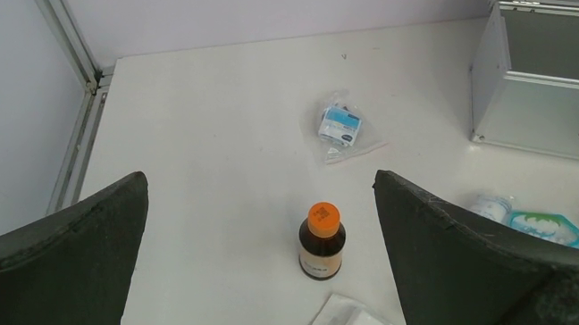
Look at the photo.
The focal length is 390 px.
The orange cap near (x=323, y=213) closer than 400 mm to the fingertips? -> yes
